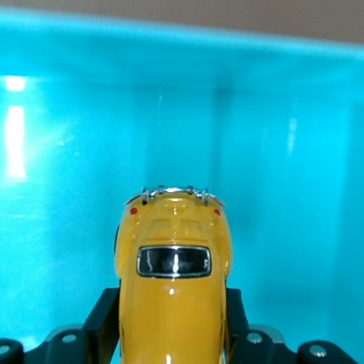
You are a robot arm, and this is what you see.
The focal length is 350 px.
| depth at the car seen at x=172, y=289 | 0.12 m |
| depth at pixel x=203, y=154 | 0.21 m |
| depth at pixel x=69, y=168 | 0.20 m |
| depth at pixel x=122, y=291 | 0.13 m |
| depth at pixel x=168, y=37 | 0.12 m |
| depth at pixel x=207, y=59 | 0.15 m |
